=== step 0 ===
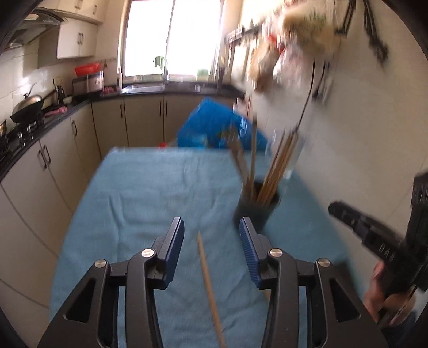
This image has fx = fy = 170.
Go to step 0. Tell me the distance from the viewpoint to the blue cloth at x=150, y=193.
39.7cm

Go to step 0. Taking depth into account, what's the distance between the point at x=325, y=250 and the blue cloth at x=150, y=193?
47.1cm

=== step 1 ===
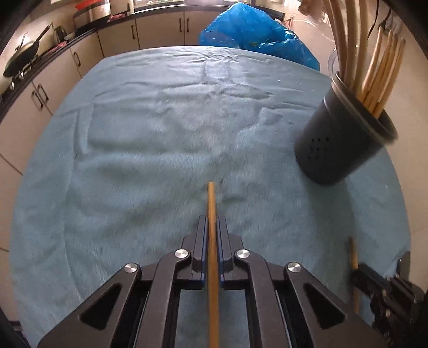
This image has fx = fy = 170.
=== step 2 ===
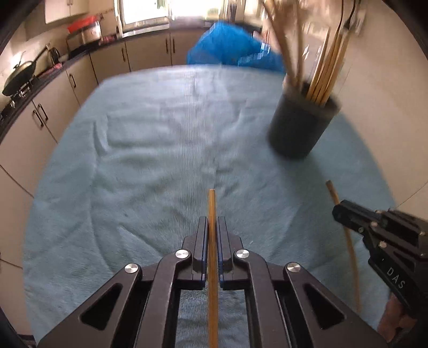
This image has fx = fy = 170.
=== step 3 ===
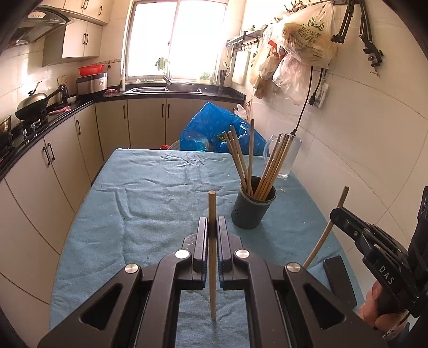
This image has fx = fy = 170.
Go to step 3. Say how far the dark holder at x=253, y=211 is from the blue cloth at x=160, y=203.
22.0cm

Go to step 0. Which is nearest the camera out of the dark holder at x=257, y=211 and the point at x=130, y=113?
The dark holder at x=257, y=211

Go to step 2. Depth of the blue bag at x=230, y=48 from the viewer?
53.7cm

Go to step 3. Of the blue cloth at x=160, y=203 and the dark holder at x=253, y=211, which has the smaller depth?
The dark holder

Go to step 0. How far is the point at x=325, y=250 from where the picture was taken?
31.3cm

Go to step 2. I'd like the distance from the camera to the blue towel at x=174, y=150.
20.9cm

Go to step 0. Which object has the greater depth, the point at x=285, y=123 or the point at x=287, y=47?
The point at x=285, y=123

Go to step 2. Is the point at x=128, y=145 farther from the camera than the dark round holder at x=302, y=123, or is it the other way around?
The point at x=128, y=145

